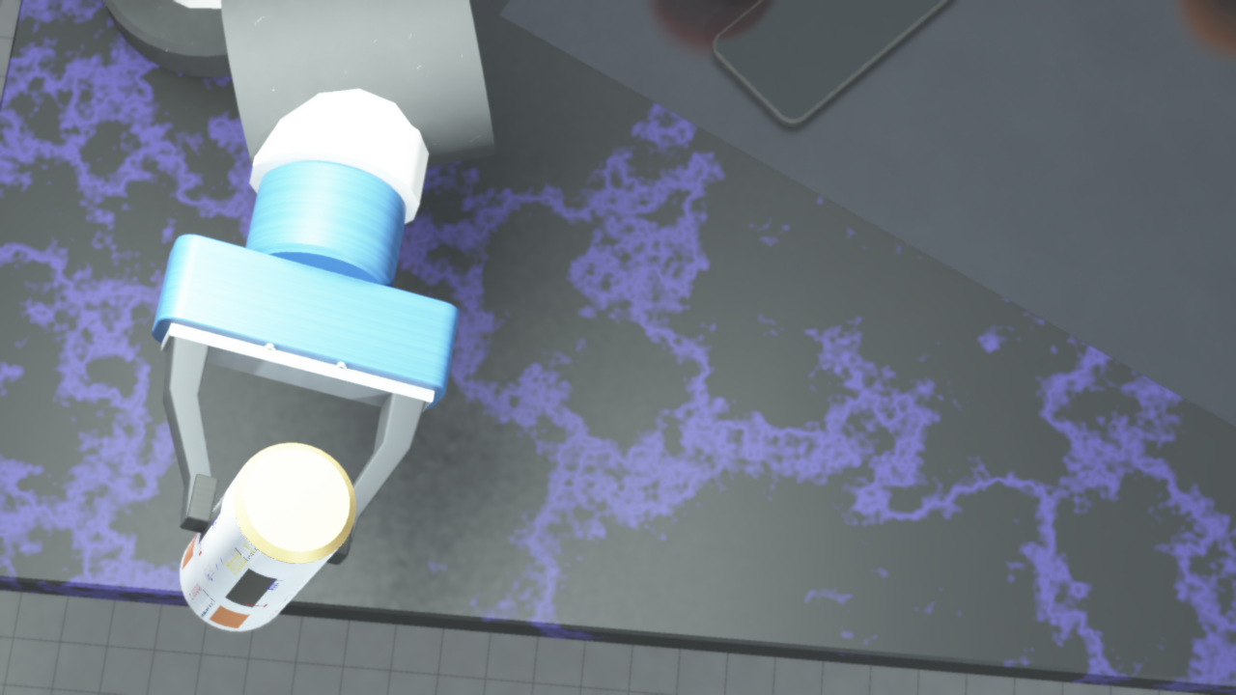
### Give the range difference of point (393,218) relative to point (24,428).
-0.22 m.

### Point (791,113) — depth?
1.36 m.

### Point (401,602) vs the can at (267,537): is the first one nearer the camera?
No.

